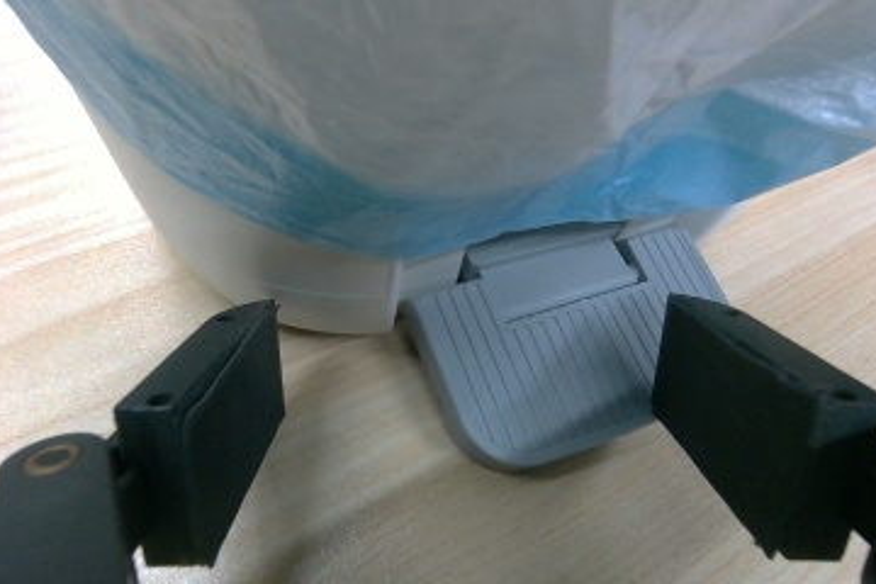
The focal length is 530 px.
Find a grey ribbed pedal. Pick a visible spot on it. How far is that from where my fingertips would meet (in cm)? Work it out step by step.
Where the fingertips would meet: at (473, 327), depth ≈ 11.4 cm
Grey ribbed pedal: at (536, 337), depth ≈ 10.9 cm
Ahead = object depth − fingertip depth = 10.9 − 11.4 = -0.5 cm
Right of the fingertips ≈ 1.3 cm
Down from the fingertips ≈ 0.2 cm
Straight-line distance = √(ahead² + right² + down²) = √((-0.5)² + 1.3² + 0.2²) = 1.4 cm
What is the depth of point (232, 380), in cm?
7.1
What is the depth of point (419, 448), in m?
0.108
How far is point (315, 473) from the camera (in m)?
0.103
